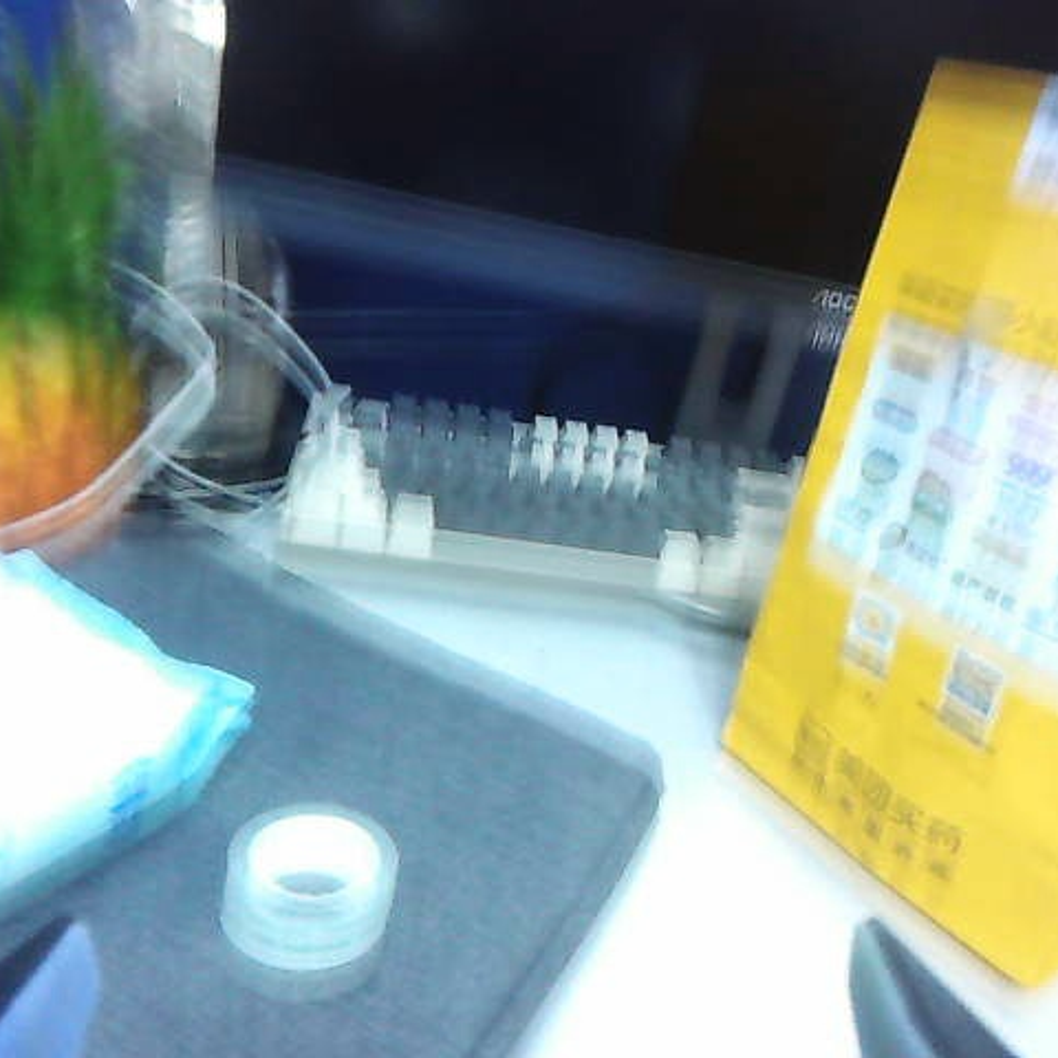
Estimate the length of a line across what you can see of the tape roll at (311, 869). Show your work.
Physical span ≈ 4.5 cm
Edges: (227, 879), (391, 897)
Apparent span = sqrt((391 - 227)^2 + (897 - 879)^2) = 165 px
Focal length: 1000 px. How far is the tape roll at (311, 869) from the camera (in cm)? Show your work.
Depth = focal length * physical span / apparent span = 1000 * 4.5 / 165 = 27.3 cm
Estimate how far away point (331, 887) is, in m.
0.278
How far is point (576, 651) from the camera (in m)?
0.488
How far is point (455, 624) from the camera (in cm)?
48.6
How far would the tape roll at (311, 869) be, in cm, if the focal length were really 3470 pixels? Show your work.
Depth = focal length * physical span / apparent span = 3470 * 4.5 / 165 = 94.6 cm
